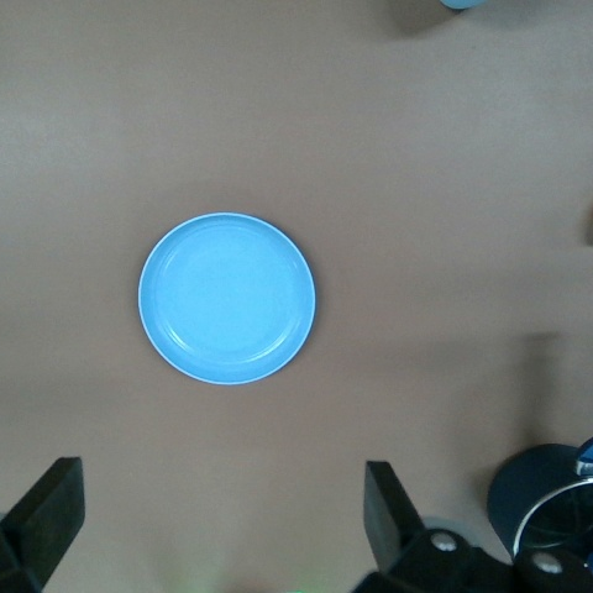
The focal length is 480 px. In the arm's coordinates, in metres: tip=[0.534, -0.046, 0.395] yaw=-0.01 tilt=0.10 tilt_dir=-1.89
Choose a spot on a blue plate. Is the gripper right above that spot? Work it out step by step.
Blue plate: pixel (225, 284)
Spot straight below the gripper: (257, 279)
Error right in the picture ≈ -0.037 m
Error up in the picture ≈ -0.006 m
Picture right, in the arm's axes = (cos(yaw), sin(yaw)) = (cos(-0.01), sin(-0.01)) = (1.000, -0.010)
Picture up, in the arm's axes = (-sin(yaw), cos(yaw)) = (0.010, 1.000)
Move = error right · picture right + error up · picture up = -0.037 · (1.000, -0.010) + (-0.006) · (0.010, 1.000) = (-0.037, -0.006) m
Goal = tip + move = (0.534, -0.046) + (-0.037, -0.006) = (0.497, -0.052) m
Distance to move = √((-0.037)² + (-0.006)²) = 0.037 m
Lined up (within 0.02 m)? 0.037 ≥ 0.02, so no
